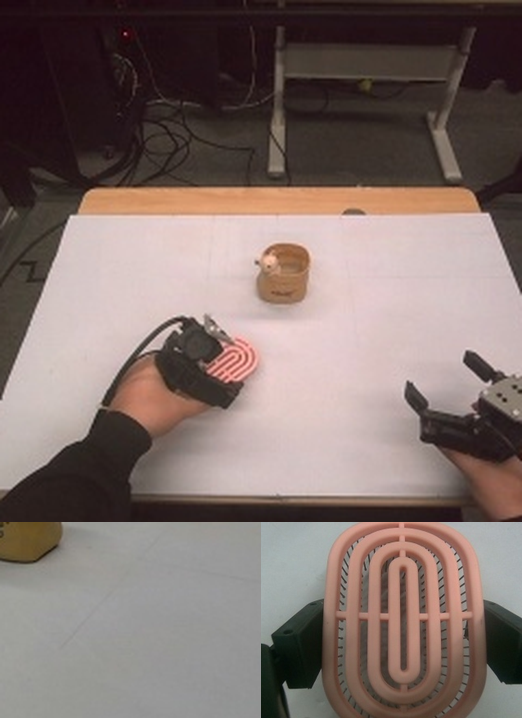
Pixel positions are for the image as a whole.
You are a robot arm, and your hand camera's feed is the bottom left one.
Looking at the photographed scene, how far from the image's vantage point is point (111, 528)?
39.0 centimetres

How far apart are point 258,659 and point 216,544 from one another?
16.4 centimetres

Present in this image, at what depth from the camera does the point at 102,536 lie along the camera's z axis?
1.222 ft

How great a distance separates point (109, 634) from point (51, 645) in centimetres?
3.7

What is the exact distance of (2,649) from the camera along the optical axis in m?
0.227

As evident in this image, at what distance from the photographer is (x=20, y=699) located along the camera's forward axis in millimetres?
195

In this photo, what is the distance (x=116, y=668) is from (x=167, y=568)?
5.13 inches

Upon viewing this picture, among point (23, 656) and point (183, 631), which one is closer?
point (23, 656)

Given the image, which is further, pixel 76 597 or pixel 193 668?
pixel 76 597

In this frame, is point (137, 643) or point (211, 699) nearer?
point (211, 699)

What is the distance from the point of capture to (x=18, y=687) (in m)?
0.203

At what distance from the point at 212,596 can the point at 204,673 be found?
85mm

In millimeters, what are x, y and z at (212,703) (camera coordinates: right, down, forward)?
(41, 42, 201)

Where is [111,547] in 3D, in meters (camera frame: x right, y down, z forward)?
(-0.018, -0.068, 0.353)

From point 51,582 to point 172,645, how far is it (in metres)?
0.113

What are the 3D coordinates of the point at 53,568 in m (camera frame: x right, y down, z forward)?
(-0.065, -0.044, 0.314)

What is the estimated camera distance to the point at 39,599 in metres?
0.273

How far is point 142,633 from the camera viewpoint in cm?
24.6

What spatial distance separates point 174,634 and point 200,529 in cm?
18.4

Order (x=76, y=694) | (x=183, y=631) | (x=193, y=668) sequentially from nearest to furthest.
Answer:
1. (x=76, y=694)
2. (x=193, y=668)
3. (x=183, y=631)

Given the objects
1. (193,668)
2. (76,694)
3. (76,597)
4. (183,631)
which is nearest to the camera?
(76,694)

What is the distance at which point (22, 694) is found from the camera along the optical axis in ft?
0.650

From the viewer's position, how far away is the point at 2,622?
0.816 ft
